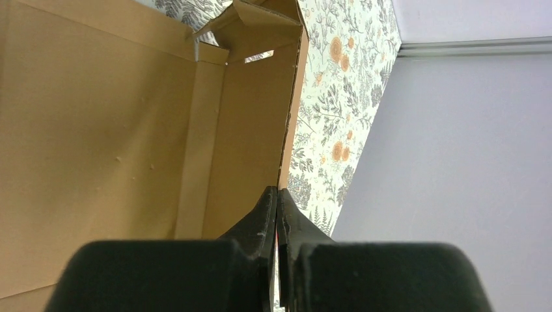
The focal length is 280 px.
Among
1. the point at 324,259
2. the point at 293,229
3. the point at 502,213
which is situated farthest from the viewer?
the point at 502,213

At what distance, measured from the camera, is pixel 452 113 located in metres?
0.632

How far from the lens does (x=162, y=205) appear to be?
21.1 cm

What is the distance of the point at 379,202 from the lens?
25.02 inches

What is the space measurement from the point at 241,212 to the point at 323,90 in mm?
326

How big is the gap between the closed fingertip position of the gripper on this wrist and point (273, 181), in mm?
15

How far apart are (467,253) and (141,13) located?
61.9 centimetres

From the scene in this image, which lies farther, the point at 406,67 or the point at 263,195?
the point at 406,67

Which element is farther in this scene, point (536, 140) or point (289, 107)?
point (536, 140)

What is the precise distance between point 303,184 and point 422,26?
51.5 cm

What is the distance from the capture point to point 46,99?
15.7 cm

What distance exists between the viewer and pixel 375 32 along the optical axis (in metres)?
0.569

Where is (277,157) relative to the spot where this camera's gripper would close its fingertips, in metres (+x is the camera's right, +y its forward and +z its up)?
(0.000, 0.015, 0.019)

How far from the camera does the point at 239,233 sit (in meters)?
0.085

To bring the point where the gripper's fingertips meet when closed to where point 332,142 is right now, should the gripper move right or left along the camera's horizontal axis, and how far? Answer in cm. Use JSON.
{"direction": "right", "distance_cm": 10.0}

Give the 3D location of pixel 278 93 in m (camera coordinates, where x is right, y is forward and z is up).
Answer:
(0.000, 0.168, 0.039)

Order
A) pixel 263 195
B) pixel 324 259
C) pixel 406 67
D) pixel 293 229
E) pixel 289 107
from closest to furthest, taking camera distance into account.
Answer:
pixel 324 259
pixel 293 229
pixel 263 195
pixel 289 107
pixel 406 67

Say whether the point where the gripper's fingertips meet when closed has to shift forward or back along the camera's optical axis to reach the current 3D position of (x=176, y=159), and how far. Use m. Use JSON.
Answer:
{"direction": "forward", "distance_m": 0.063}

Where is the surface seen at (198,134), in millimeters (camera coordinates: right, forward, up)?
(-60, 213, 18)

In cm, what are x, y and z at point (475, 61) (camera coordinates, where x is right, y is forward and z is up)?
(46.0, 65.1, 22.9)

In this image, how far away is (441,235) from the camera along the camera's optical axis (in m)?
0.552

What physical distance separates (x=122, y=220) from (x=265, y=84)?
0.139 m

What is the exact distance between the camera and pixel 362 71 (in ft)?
1.842

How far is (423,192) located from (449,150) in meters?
0.109

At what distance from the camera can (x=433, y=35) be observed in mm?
683

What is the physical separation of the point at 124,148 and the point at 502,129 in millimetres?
680

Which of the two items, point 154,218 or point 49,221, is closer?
point 49,221
